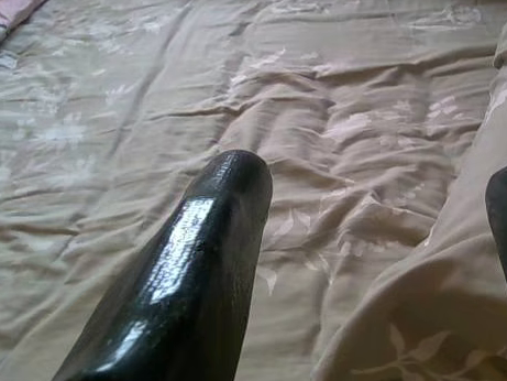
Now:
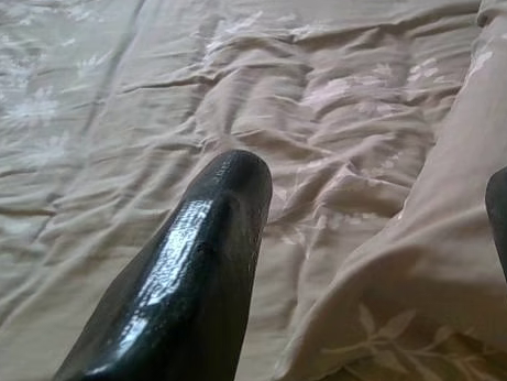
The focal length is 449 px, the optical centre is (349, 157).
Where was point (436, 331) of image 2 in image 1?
[467, 356]
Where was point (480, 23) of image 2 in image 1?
[496, 65]
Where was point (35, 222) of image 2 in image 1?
[58, 241]
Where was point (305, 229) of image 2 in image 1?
[329, 255]
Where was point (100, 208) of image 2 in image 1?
[124, 229]
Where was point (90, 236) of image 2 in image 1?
[113, 255]
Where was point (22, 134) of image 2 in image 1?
[50, 156]
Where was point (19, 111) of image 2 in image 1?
[48, 135]
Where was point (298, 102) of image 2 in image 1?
[320, 134]
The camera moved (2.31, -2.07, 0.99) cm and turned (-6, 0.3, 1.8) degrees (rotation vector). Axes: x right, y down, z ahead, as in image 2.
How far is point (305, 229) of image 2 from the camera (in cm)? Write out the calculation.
Same point in image 1: (329, 255)
Lens distortion: small
Without the rotation = (329, 255) rotated by (6, -0.3, -1.8) degrees = (329, 207)
Shift in x = 329 − 305 = 24 px
Pixels from centre = 329 − 349 = -20 px
Depth = (focal length × move right − pixels from centre × move ahead) ÷ shift = (449 × 2.31 − (-20) × 0.99) ÷ 24 = (1037.19 − (-19.8)) ÷ 24 = 1056.99 ÷ 24 = 44.0 cm
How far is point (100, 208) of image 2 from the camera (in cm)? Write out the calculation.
Same point in image 1: (124, 229)
Lens distortion: small
Without the rotation = (124, 229) rotated by (6, -0.3, -1.8) degrees = (125, 188)
Shift in x = 125 − 100 = 25 px
Pixels from centre = 125 − 349 = -224 px
Depth = (focal length × move right − pixels from centre × move ahead) ÷ shift = (449 × 2.31 − (-224) × 0.99) ÷ 25 = (1037.19 − (-221.76)) ÷ 25 = 1258.95 ÷ 25 = 50.4 cm
